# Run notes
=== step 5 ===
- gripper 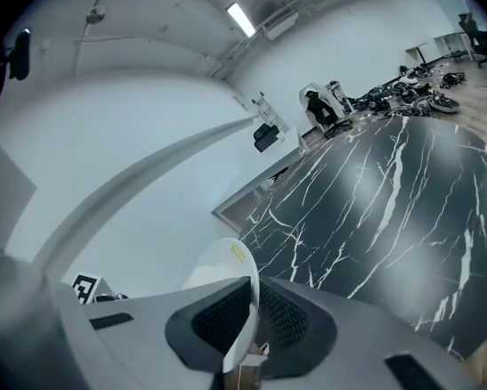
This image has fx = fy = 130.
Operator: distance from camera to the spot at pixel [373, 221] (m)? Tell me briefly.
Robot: The depth is 0.169 m.
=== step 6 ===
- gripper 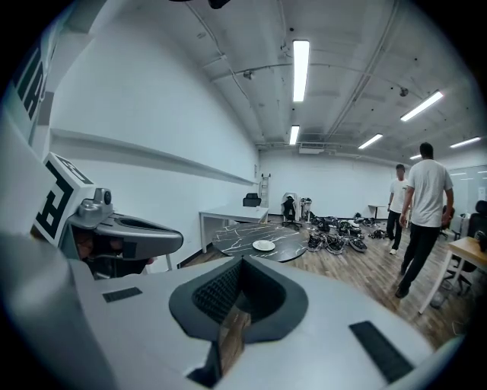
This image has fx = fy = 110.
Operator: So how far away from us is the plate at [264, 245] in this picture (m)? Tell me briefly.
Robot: About 0.744 m from the camera.
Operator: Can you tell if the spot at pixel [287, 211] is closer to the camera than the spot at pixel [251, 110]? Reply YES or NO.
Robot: NO.
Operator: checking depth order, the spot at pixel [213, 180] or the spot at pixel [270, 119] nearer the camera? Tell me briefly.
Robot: The spot at pixel [213, 180] is closer to the camera.
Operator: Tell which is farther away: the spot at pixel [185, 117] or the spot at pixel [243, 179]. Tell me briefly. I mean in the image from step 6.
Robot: The spot at pixel [243, 179].
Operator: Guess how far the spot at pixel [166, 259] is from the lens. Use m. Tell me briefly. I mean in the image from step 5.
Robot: It's roughly 0.849 m from the lens.
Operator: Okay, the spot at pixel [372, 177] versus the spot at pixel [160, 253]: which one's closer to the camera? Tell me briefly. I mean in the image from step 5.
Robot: The spot at pixel [372, 177] is nearer.
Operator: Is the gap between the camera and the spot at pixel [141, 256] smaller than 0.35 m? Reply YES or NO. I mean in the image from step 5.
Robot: NO.
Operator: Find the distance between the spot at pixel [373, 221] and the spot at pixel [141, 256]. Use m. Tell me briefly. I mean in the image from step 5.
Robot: Close to 1.147 m.
